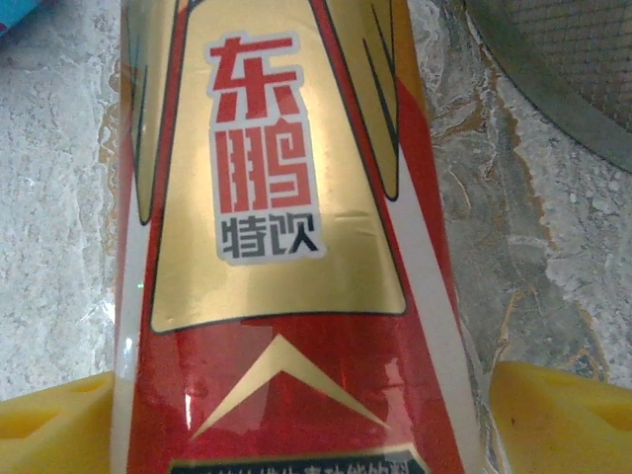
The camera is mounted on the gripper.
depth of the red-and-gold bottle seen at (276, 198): 5.8 centimetres
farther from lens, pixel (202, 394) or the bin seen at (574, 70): the bin seen at (574, 70)
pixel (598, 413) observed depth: 6.9 centimetres
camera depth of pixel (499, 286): 11.9 centimetres
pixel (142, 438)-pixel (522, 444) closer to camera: pixel (142, 438)
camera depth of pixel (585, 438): 6.2 centimetres
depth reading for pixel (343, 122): 6.0 centimetres
